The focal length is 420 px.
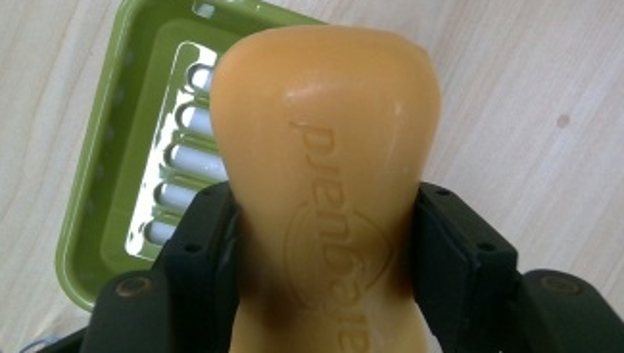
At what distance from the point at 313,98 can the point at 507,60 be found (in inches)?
6.47

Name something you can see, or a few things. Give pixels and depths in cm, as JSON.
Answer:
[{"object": "orange soap bar", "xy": [327, 210], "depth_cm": 7.5}, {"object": "green soap dish", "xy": [100, 188], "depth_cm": 15.4}]

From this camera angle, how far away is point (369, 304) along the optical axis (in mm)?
79

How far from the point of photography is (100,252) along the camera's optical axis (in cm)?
16.5

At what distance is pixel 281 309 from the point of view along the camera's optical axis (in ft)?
0.26

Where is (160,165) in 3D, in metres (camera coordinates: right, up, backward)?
(-0.065, 0.004, -0.173)

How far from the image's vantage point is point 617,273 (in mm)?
222

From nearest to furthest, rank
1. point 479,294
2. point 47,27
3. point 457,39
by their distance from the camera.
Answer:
1. point 479,294
2. point 47,27
3. point 457,39

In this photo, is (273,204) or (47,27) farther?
(47,27)

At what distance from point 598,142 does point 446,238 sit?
18.0cm

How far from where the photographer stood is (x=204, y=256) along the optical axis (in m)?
0.07

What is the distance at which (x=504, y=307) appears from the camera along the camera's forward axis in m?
0.07

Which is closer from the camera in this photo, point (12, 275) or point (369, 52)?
point (369, 52)

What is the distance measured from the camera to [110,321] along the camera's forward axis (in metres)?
0.06

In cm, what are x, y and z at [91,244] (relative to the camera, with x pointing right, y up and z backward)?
(-8.7, -2.7, -15.8)

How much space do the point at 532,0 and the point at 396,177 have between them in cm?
17.1

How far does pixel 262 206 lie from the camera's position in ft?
0.25
